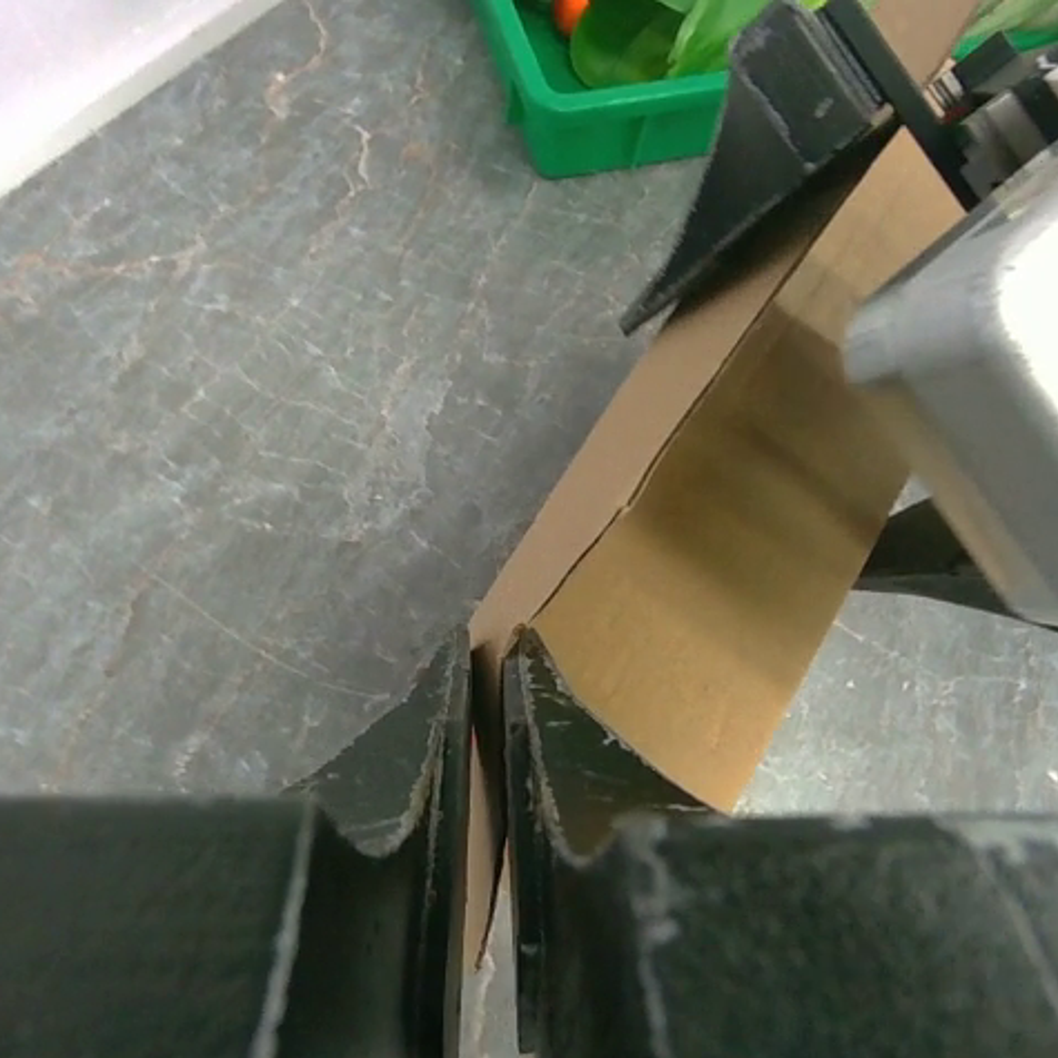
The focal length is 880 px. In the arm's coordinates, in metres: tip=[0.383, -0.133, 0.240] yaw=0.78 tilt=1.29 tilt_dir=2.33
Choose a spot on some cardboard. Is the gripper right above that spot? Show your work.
Cardboard: pixel (682, 573)
Going straight down, the gripper lands at: (474, 811)
Offset right in the image ≈ 0.042 m
Offset up in the image ≈ 0.024 m
Image right, in the arm's axes = (cos(yaw), sin(yaw)) = (cos(0.78), sin(0.78)) = (0.711, 0.703)
Image up, in the arm's axes = (-sin(yaw), cos(yaw)) = (-0.703, 0.711)
Move = offset right × image right + offset up × image up = 0.042 × (0.711, 0.703) + 0.024 × (-0.703, 0.711) = (0.013, 0.047) m
Target = tip + move = (0.383, -0.133) + (0.013, 0.047) = (0.396, -0.086) m
Length of the move = √(0.013² + 0.047²) = 0.049 m
Lined up (within 0.02 m)? 0.049 ≥ 0.02, so no
